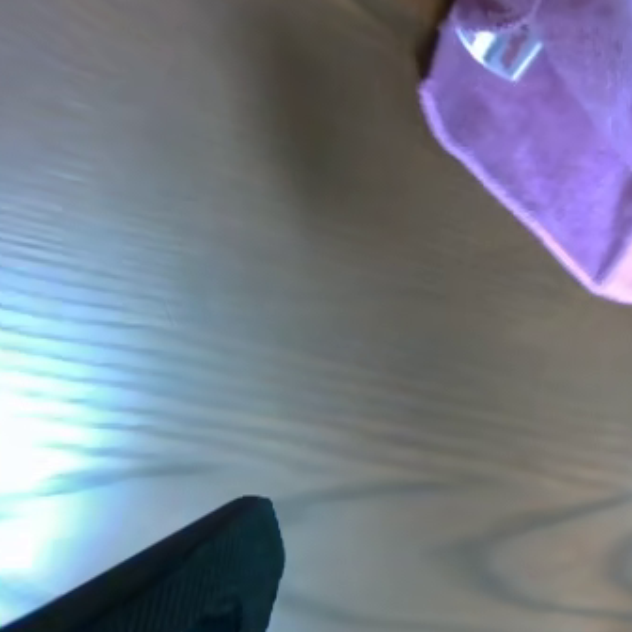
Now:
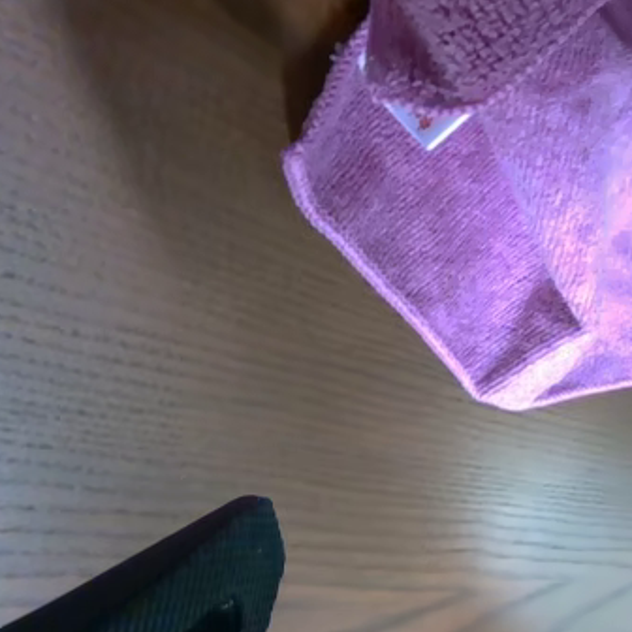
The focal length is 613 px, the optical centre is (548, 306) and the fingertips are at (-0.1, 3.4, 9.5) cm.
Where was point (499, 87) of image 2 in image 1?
out of view
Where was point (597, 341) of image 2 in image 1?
out of view
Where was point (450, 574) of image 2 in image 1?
[610, 473]
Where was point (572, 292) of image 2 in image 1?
out of view
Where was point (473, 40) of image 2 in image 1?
out of view
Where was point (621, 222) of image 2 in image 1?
out of view
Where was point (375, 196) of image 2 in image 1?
[487, 129]
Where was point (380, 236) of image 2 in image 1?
[496, 160]
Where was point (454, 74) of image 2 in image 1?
out of view
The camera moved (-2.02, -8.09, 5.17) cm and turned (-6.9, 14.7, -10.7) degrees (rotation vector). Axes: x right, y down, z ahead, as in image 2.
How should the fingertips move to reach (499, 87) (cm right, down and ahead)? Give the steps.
Same point in image 1: out of view, so can't triangulate
Depth ≈ 12.7 cm
Right of the camera = (x − centre x) × depth ÷ focal length = (499 − 548) × 12.7 ÷ 613 = -1.0 cm
Down from the camera = (y − centre y) × depth ÷ focal length = (87 − 306) × 12.7 ÷ 613 = -4.5 cm
From the fingertips = (right, down, depth) − fingertips = (-1.0, -4.5, 12.7) − (-0.1, 3.4, 9.5) = (-0.9, -7.9, 3.2) cm
Between the fingers? no
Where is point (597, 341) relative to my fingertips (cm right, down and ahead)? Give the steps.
Same point in image 1: out of view, so can't triangulate
Depth ≈ 27.4 cm
Right of the camera = (x − centre x) × depth ÷ focal length = (597 − 548) × 27.4 ÷ 613 = 2.2 cm
Down from the camera = (y − centre y) × depth ÷ focal length = (341 − 306) × 27.4 ÷ 613 = 1.6 cm
From the fingertips = (right, down, depth) − fingertips = (2.2, 1.6, 27.4) − (-0.1, 3.4, 9.5) = (2.3, -1.8, 17.9) cm
Between the fingers? no
